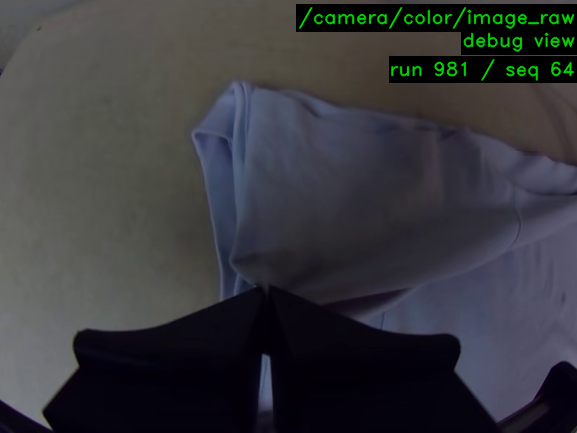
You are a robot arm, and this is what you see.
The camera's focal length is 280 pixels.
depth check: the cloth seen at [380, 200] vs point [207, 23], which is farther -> Farther: point [207, 23]
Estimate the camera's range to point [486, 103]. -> Close to 248 mm.
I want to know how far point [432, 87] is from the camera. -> Its depth is about 230 mm.
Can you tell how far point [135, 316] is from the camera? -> Estimated at 128 mm.
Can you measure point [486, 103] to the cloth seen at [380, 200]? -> Somewhere around 240 mm.
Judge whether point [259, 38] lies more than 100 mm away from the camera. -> yes
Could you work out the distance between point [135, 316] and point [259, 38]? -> Roughly 238 mm in a straight line.
